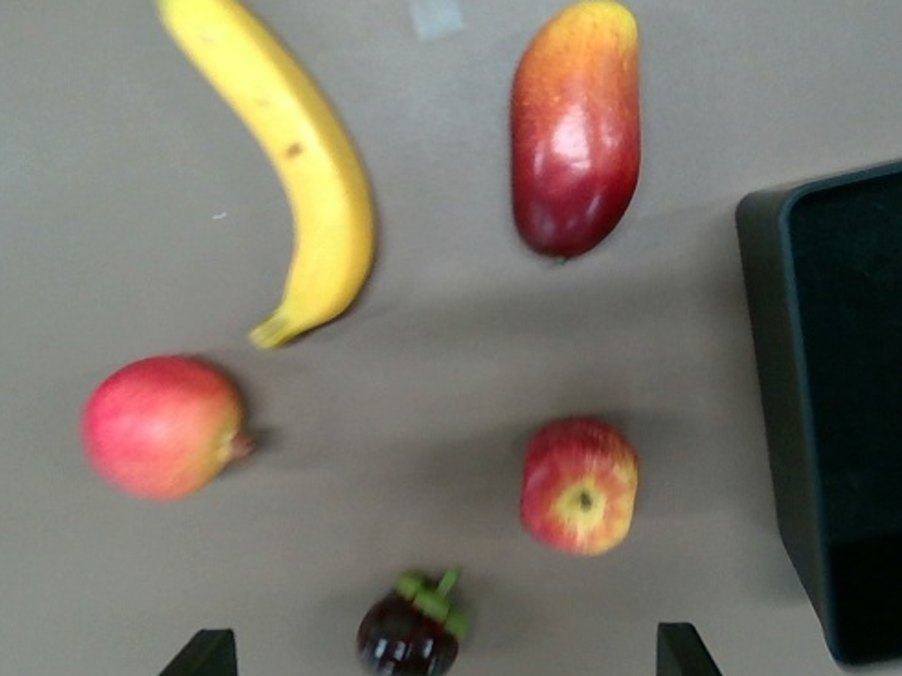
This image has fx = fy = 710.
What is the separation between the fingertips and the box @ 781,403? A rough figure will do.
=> 25cm
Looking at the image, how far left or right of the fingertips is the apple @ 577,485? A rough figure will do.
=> 5cm right
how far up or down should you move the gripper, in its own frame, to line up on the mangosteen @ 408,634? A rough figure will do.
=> 11cm down
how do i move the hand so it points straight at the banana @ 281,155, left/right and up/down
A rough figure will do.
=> 10cm left, then 15cm up
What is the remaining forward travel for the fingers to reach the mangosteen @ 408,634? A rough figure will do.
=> 24cm
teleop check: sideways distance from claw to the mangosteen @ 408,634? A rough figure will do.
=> 4cm left
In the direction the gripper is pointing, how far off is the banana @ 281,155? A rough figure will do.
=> 20cm
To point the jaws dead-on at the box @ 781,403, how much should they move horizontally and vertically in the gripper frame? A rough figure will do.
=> 15cm right, then 3cm up
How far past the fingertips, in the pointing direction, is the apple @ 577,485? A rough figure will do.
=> 21cm
